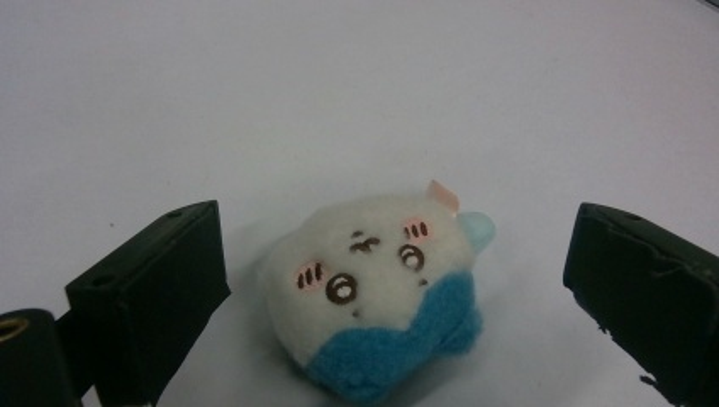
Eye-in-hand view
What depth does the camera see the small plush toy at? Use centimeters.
9.7
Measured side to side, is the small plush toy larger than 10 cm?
nope
